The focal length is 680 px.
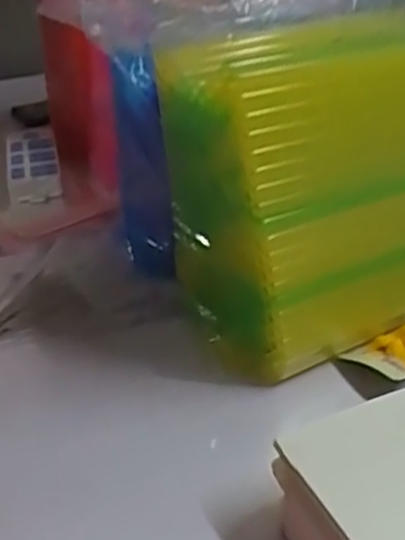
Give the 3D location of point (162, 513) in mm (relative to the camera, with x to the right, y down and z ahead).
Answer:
(-29, 174, 473)

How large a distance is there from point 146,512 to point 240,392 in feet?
0.489

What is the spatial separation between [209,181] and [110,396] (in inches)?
8.17

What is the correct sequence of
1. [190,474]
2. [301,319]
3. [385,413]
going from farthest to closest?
[301,319] > [190,474] > [385,413]

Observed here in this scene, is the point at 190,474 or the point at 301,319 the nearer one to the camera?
the point at 190,474

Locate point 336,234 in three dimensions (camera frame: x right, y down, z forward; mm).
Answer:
(113, -29, 571)

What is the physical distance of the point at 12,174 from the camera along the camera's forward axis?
2.969 feet

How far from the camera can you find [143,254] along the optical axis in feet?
2.390

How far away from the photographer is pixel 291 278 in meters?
0.549

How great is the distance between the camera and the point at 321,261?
0.567 m

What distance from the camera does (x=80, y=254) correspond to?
0.747m

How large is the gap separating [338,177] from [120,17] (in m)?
0.267

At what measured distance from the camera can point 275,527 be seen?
1.516ft

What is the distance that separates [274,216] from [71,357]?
0.799 ft

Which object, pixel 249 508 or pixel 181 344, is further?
pixel 181 344

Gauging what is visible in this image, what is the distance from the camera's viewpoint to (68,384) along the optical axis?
1.999 feet

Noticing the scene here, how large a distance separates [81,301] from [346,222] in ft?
0.913

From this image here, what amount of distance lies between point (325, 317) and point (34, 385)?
264 millimetres

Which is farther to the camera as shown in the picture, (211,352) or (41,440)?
(211,352)

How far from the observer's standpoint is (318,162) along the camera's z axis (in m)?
0.538

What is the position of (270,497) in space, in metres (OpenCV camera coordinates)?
(0.050, 0.166, 0.482)

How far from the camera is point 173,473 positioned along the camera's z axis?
1.654 feet

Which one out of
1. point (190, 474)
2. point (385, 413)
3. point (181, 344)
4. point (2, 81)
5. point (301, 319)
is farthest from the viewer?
point (2, 81)
